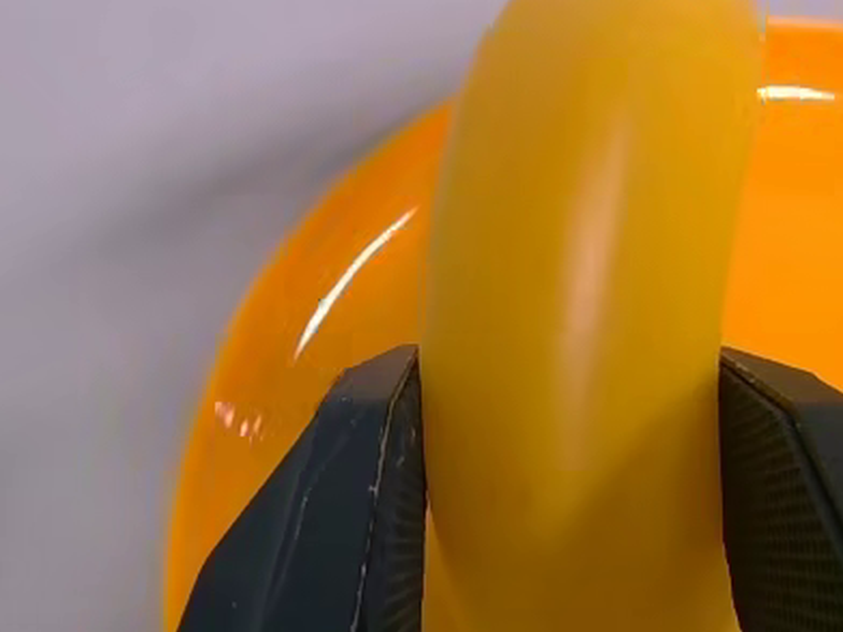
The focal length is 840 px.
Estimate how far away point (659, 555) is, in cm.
8.7
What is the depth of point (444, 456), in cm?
8.8
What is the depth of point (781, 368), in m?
0.092
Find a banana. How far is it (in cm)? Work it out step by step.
Pixel: (596, 342)
Opposite edges: (423, 321), (718, 345)
Apparent size = sqrt((718 - 423)**2 + (345 - 321)**2) = 296 px
Actual size ~ 3.2 cm
Depth = focal length * actual size / apparent size = 840 * 3.2 / 296 = 9.1 cm
